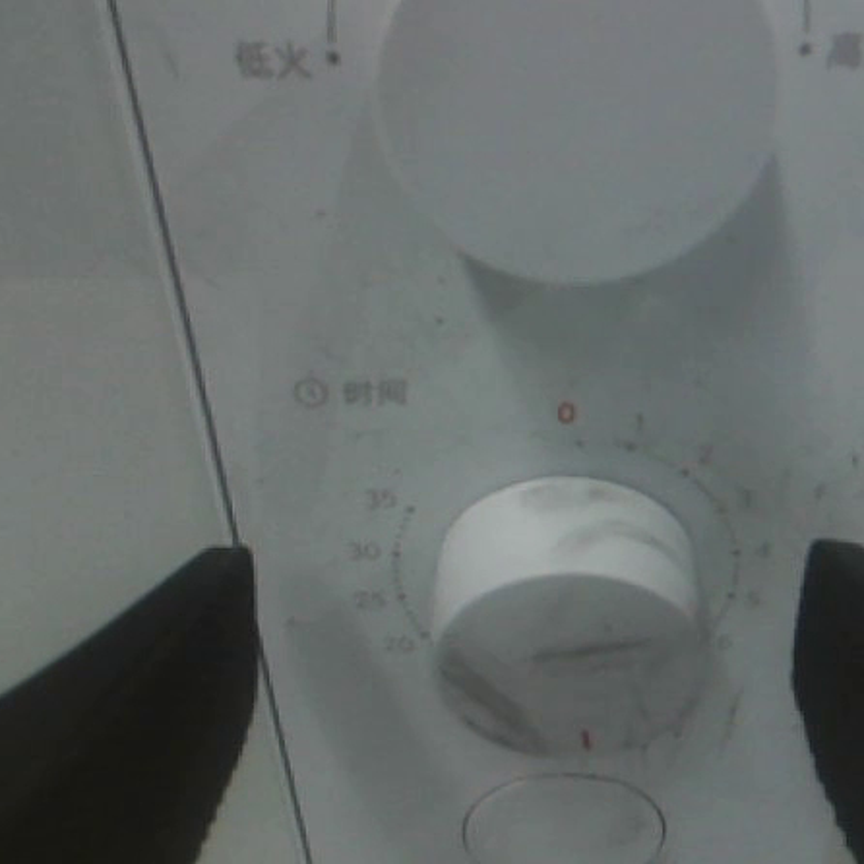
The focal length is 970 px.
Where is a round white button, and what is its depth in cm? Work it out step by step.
Location: (564, 828)
Opposite edges: (467, 818), (661, 818)
Span in pixels = 661 - 467 = 194 px
Real span: about 3.4 cm
Depth = focal length * real span / span in pixels = 970 * 3.4 / 194 = 17.0 cm
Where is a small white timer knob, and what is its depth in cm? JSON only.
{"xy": [566, 603], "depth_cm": 11.9}
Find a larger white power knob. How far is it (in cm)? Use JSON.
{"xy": [576, 97], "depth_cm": 8.6}
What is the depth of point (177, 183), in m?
0.109
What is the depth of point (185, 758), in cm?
9.6
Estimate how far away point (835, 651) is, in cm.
10.9
